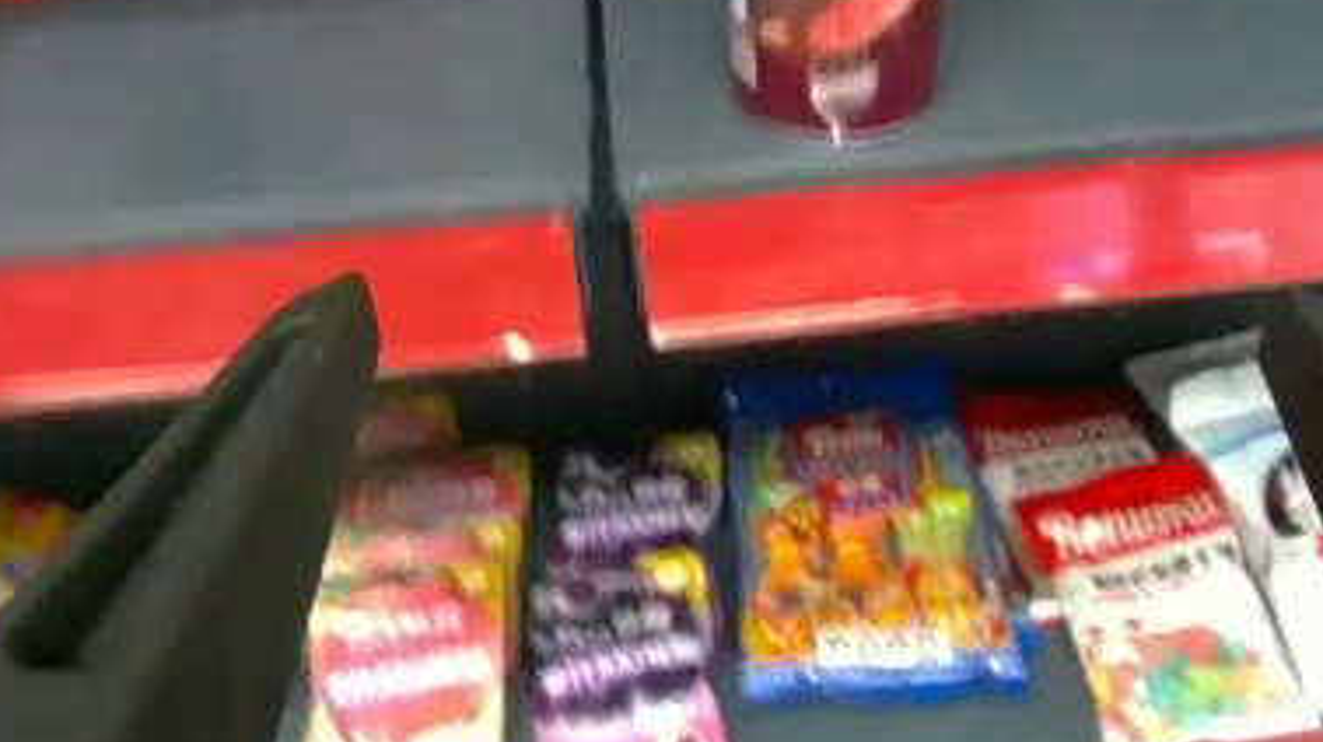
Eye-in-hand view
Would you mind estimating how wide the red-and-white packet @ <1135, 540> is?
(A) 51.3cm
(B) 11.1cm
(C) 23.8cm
(B)

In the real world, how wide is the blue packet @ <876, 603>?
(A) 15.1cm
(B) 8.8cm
(A)

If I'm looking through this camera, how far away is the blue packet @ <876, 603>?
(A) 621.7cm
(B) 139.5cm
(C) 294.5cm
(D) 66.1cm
(D)

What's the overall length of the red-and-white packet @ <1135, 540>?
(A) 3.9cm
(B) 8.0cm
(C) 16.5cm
(C)

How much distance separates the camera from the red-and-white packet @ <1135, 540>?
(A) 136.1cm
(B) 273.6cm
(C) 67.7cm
(C)

